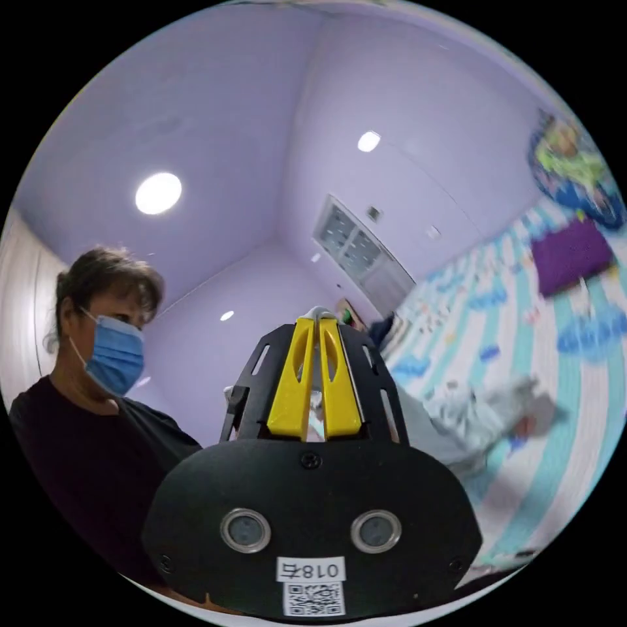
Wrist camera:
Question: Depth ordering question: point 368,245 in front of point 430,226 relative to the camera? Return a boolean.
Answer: false

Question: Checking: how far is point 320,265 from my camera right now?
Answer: 3.16m

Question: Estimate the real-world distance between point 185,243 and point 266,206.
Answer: 1.44m

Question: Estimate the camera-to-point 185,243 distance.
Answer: 2.20m

